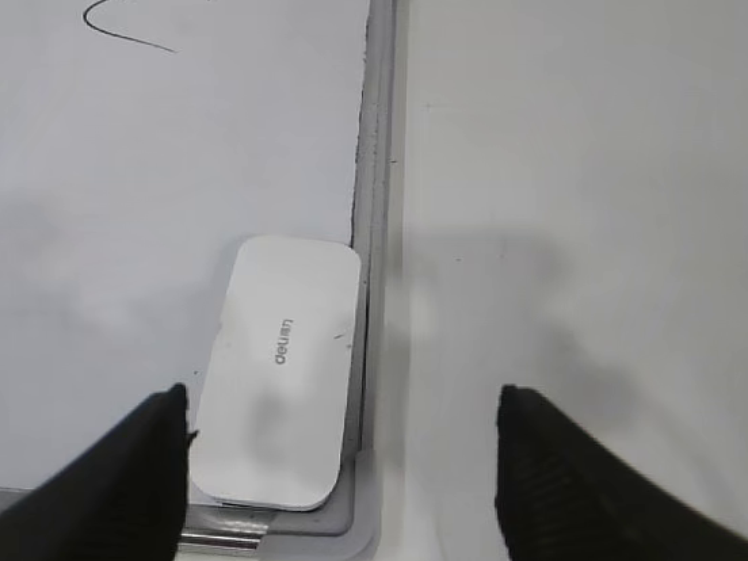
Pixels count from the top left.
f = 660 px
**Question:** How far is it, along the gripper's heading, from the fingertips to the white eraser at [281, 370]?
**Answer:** 14.6 cm

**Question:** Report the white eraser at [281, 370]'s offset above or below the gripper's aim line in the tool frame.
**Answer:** down 7.4 cm

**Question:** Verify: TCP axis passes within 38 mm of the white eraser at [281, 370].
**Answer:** no

